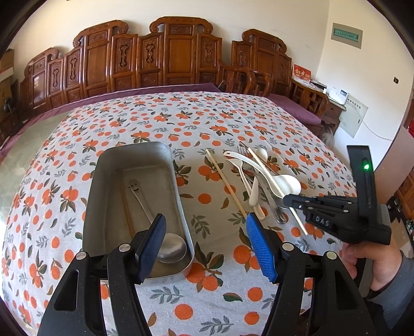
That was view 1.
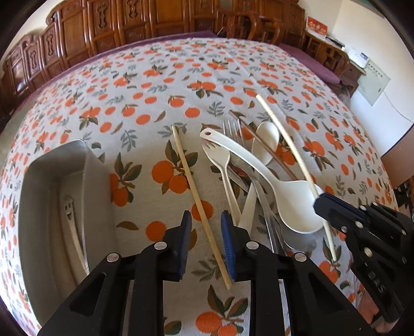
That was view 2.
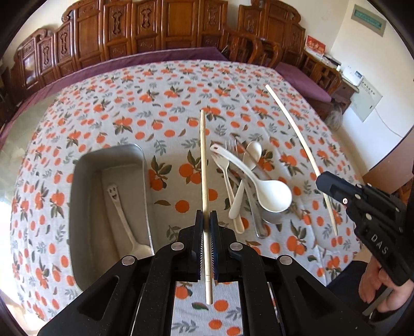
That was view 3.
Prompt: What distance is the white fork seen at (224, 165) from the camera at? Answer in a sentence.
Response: It's roughly 260 mm from the lens.

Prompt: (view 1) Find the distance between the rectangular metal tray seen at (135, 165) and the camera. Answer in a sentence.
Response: Its depth is about 274 mm.

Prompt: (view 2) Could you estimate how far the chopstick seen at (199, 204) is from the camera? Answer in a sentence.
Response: Its depth is about 152 mm.

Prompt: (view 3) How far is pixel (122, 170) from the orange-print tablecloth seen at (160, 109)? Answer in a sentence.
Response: They're about 178 mm apart.

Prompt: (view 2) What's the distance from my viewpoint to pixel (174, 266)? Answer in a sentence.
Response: Its depth is about 68 mm.

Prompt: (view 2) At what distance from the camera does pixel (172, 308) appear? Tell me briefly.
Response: Estimated at 107 mm.

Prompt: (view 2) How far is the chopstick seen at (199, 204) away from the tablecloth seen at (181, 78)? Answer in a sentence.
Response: It's about 240 mm.

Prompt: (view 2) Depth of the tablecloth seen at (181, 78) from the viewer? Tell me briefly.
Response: Maybe 256 mm.

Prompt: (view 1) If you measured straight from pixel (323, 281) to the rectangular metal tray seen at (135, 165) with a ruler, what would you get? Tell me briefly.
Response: Just about 303 mm.

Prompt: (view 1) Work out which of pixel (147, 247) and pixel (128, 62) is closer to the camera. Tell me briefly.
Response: Should be pixel (147, 247).

